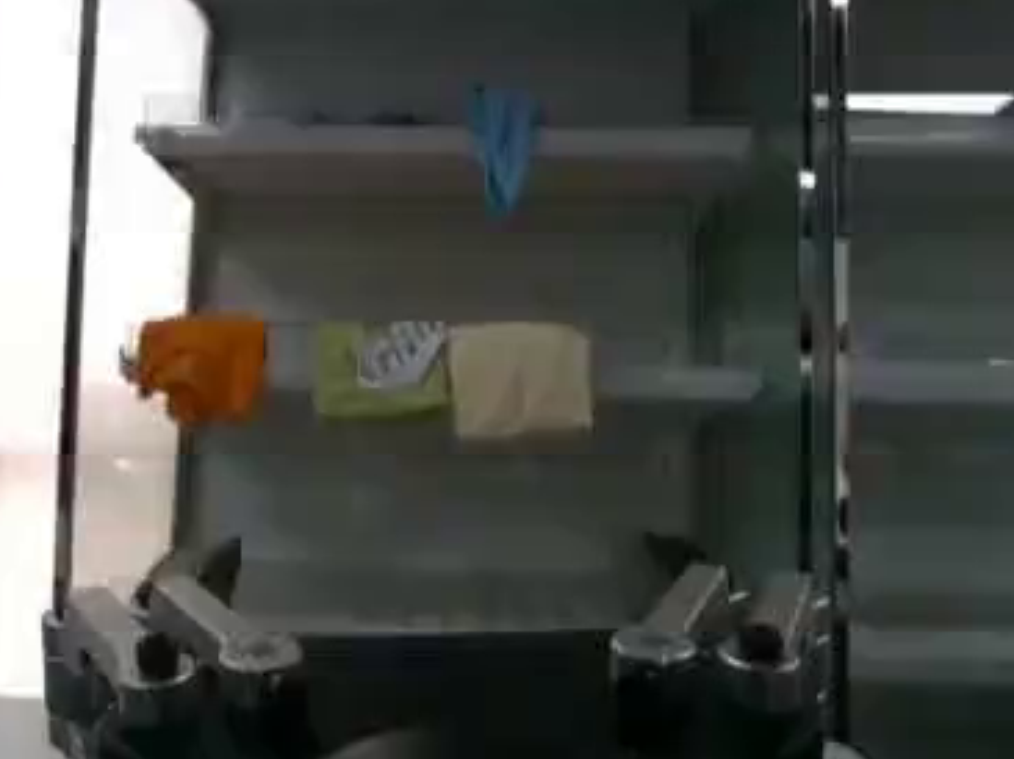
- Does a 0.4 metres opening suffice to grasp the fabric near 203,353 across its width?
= Yes.
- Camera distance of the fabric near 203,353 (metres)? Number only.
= 1.28
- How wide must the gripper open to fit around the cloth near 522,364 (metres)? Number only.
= 0.18
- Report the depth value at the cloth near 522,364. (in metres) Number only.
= 1.26
